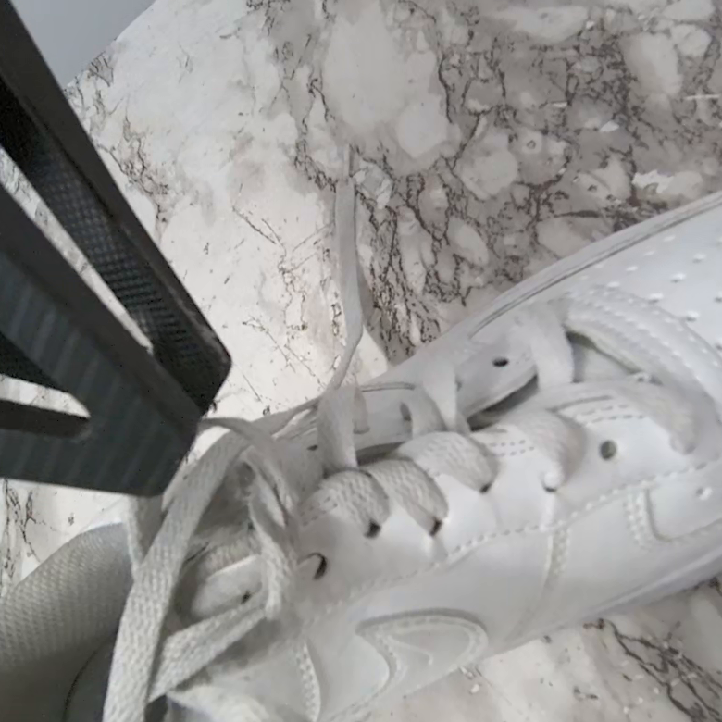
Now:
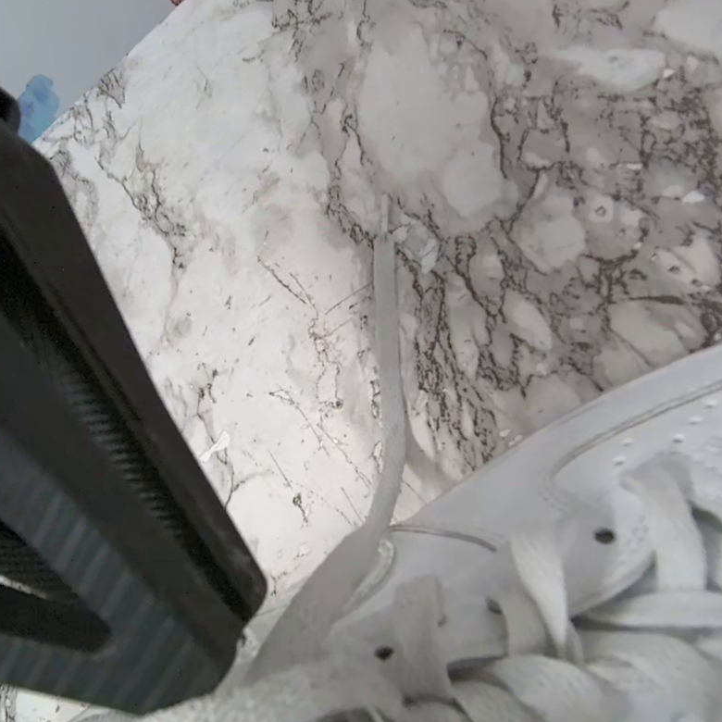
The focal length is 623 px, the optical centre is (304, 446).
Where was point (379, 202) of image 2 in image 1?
[341, 151]
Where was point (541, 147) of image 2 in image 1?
[482, 94]
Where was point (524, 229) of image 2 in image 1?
[466, 164]
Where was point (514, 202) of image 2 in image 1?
[457, 142]
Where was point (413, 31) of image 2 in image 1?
[372, 3]
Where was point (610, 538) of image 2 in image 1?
[504, 363]
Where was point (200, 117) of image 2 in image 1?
[182, 89]
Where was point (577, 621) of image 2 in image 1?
[470, 419]
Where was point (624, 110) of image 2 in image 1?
[552, 58]
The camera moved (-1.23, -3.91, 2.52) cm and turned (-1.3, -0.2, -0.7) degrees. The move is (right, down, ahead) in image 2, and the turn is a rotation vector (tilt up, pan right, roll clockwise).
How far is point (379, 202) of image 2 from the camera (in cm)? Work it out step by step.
In image 1: (341, 151)
Lens distortion: small, but non-square pixels can throw off triangulation
Depth by eye ≈ 26.6 cm
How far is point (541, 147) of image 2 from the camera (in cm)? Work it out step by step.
In image 1: (482, 94)
Lens distortion: small, but non-square pixels can throw off triangulation
Depth by eye ≈ 23.9 cm
